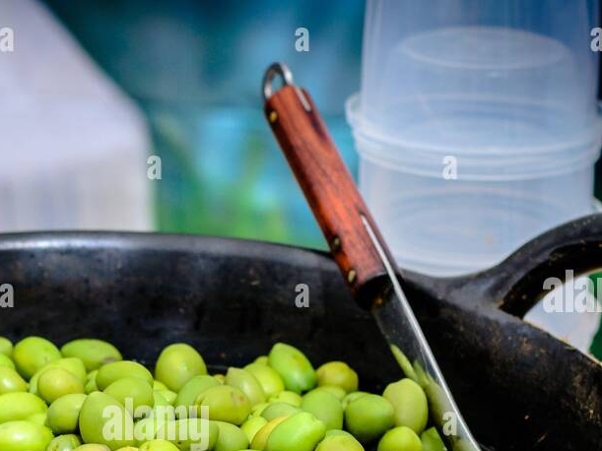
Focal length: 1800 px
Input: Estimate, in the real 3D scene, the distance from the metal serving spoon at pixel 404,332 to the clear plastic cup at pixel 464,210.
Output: 239 millimetres
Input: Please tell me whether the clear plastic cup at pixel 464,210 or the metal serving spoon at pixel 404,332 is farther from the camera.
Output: the clear plastic cup
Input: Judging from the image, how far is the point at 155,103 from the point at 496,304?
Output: 378 millimetres
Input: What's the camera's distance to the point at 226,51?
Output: 1010 millimetres
